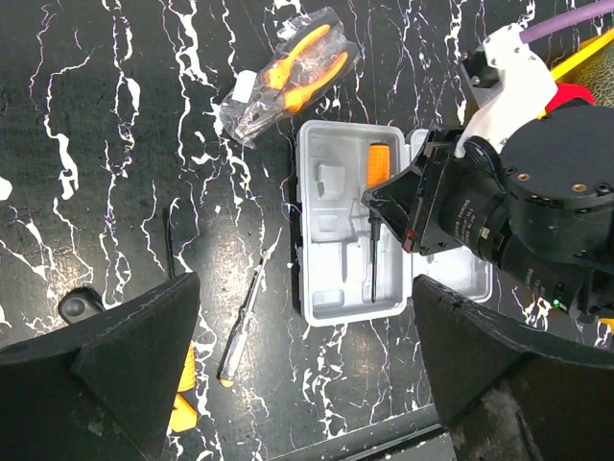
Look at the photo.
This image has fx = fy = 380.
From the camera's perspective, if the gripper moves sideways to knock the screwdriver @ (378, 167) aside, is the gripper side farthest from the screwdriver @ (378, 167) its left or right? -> Left
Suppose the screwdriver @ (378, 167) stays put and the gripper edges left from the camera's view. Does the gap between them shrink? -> No
